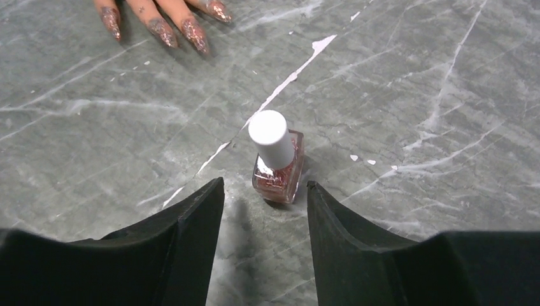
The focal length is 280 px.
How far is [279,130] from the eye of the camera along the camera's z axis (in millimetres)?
108

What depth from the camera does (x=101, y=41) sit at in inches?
9.15

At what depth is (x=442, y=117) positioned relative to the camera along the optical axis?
174 millimetres

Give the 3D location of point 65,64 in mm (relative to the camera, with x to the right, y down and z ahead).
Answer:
(-175, -73, 227)

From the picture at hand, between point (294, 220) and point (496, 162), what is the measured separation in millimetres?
123

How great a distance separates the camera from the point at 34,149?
0.20 m

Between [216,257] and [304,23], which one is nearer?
[216,257]

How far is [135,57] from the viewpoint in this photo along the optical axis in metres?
0.22

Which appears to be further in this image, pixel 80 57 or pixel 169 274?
pixel 80 57

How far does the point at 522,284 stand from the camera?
0.03m

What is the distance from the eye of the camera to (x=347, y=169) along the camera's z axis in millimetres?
168

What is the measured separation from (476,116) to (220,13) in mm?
190

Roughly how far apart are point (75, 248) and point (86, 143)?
7.32 inches

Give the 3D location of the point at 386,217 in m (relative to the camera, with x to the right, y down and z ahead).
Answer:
(0.063, 0.037, 0.155)

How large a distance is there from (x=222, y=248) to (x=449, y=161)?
143mm

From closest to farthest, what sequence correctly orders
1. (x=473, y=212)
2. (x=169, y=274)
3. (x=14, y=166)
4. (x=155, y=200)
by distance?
1. (x=169, y=274)
2. (x=473, y=212)
3. (x=155, y=200)
4. (x=14, y=166)

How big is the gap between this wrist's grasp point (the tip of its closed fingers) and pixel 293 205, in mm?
25

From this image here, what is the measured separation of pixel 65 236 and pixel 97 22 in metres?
0.18

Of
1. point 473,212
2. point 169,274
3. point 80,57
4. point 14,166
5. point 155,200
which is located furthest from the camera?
point 80,57

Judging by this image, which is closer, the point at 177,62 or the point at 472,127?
the point at 472,127

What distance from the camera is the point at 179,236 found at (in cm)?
8.2

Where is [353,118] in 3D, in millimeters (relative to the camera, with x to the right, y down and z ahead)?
(51, -21, 180)

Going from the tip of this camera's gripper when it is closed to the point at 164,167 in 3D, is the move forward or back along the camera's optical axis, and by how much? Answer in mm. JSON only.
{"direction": "forward", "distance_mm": 32}

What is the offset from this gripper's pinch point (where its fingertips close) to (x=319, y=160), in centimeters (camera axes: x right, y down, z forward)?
(3.3, -1.3, 2.3)

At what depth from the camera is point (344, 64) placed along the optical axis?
0.645ft

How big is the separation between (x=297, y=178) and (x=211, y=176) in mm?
57

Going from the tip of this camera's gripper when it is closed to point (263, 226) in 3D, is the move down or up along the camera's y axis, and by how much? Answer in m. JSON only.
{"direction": "down", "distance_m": 0.025}
